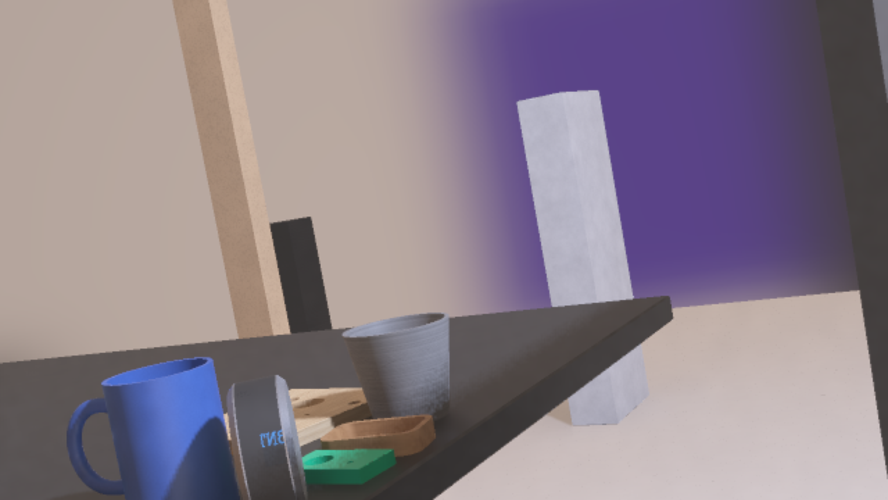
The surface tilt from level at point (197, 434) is 90°.
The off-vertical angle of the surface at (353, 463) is 89°.
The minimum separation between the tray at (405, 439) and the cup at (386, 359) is 0.9in.
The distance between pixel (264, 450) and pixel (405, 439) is 5.9in.
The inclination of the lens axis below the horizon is 4°.
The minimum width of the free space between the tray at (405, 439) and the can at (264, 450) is 2.5in.
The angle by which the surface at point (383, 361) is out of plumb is 10°.
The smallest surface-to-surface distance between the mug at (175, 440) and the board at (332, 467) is 1.2in.
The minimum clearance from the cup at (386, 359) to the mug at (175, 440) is 5.3in.
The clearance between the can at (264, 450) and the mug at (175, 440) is 0.5in.
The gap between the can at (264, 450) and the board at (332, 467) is 0.8in.
